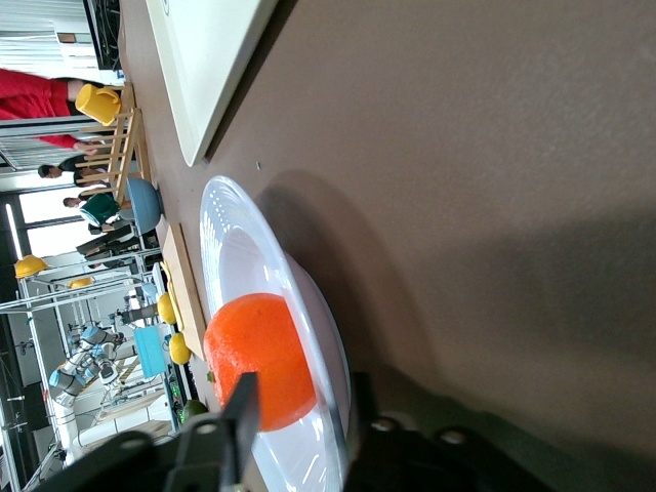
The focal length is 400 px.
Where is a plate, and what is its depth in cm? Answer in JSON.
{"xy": [301, 456], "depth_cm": 23.9}
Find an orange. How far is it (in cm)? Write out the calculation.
Position in the image: (251, 335)
Opposite edges: (237, 299), (275, 428)
Size in the image = √((275 − 237)² + (428 − 299)²) = 134 px
True size ≈ 6.6 cm
Distance from the camera = focal length × true size ÷ size in the image = 400 × 6.6 ÷ 134 = 19.7 cm
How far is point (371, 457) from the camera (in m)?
0.097
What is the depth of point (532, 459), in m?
0.109
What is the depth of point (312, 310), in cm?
17.0
